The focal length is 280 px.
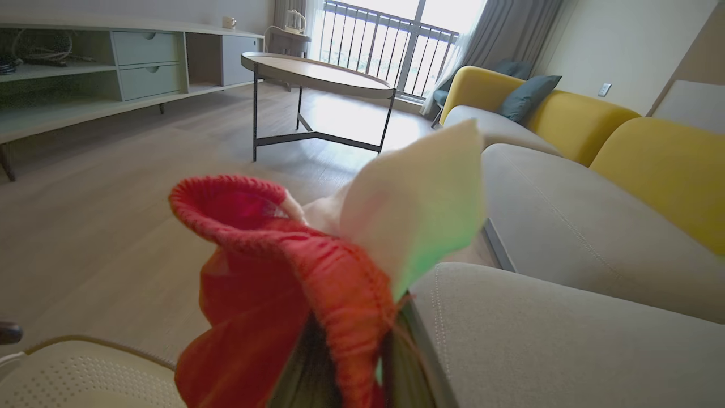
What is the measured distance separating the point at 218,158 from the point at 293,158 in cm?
36.9

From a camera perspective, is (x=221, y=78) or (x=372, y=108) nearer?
(x=221, y=78)

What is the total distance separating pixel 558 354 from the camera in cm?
32.3

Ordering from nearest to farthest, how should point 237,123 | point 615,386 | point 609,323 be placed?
point 615,386 < point 609,323 < point 237,123

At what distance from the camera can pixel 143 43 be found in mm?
1272

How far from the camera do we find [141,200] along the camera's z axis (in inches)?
38.86

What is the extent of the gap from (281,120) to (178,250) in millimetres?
1466

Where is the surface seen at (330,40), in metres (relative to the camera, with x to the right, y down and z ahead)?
(-0.386, -1.996, 3.434)

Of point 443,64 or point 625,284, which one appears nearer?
point 625,284

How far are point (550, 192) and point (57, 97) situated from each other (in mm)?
2015

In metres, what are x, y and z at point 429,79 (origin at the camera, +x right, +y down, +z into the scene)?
(0.855, -1.561, 3.534)

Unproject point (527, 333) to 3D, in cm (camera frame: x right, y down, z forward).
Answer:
(20.5, 16.2, 34.4)

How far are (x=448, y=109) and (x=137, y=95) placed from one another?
92.78 inches

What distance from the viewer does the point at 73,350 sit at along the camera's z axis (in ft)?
1.297

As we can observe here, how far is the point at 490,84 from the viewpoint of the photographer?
2.432 metres

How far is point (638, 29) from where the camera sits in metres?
1.701

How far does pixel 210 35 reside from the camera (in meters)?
1.757

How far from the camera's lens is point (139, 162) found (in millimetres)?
1197

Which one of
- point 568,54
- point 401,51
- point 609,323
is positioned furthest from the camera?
point 401,51

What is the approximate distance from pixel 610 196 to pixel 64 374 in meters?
1.394

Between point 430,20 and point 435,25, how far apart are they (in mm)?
77

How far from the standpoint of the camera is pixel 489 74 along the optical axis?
241.2cm

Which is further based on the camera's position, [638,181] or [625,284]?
[638,181]
